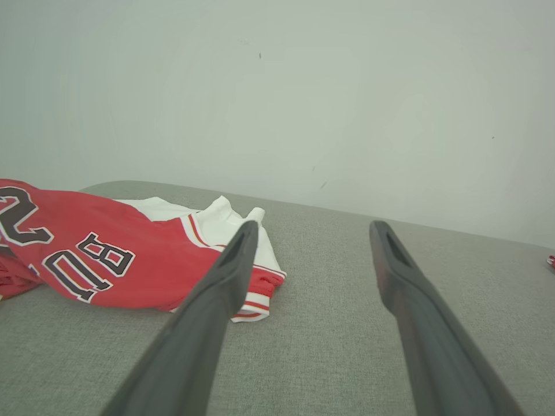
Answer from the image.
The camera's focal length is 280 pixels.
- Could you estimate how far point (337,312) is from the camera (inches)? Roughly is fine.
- 11 in
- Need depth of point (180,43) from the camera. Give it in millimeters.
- 527 mm
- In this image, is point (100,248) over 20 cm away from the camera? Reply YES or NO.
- YES
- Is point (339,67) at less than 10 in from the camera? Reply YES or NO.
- NO
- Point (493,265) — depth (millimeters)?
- 400 mm
